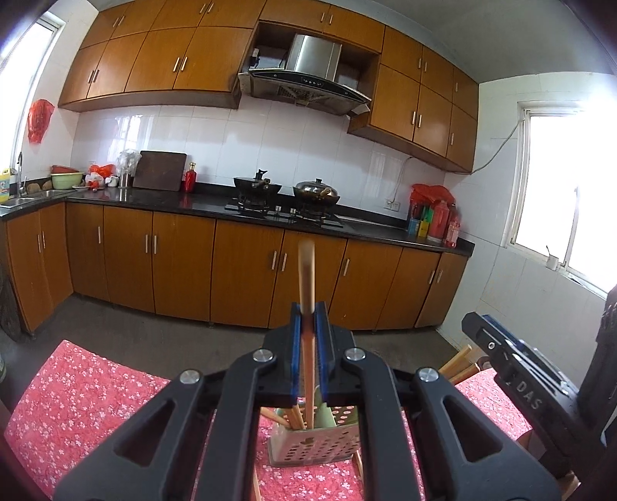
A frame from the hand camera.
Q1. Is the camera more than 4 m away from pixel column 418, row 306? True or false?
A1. false

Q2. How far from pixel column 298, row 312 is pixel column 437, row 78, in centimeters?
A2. ~220.2 cm

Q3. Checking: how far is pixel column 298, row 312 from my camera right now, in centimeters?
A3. ~11.2 cm

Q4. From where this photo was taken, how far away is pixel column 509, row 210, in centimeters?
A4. ~130.4 cm

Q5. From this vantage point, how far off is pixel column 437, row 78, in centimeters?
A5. ~134.8 cm

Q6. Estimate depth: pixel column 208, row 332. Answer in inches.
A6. ~53.3 in

